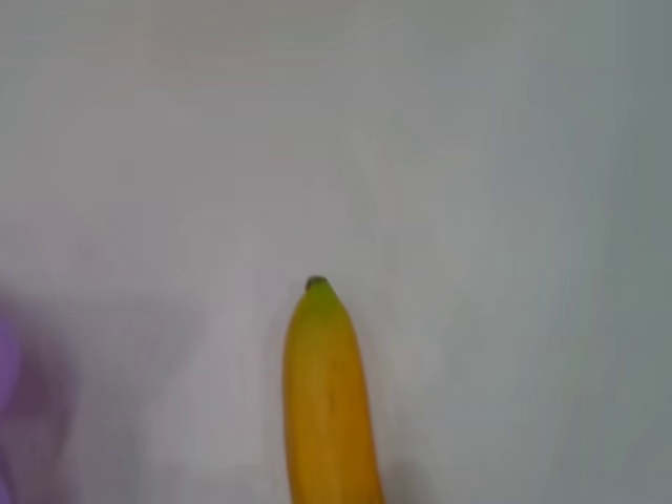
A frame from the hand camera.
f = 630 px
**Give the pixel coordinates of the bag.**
bag not found

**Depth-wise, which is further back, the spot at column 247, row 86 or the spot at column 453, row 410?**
spot at column 247, row 86

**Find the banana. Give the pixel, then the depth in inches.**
column 328, row 399, 9 inches

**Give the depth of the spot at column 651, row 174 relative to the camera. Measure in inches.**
13

